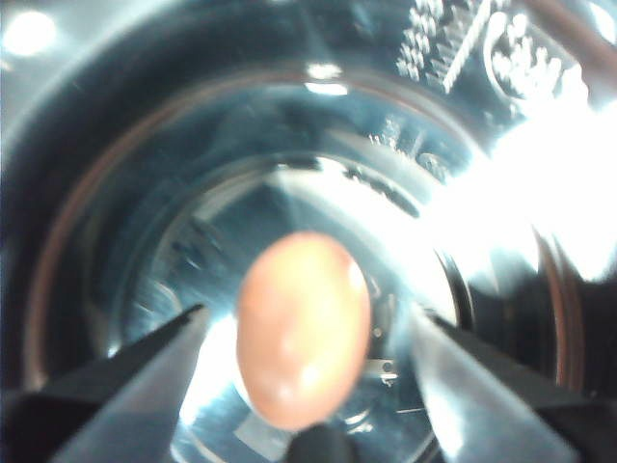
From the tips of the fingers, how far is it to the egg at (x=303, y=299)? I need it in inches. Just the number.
0.7
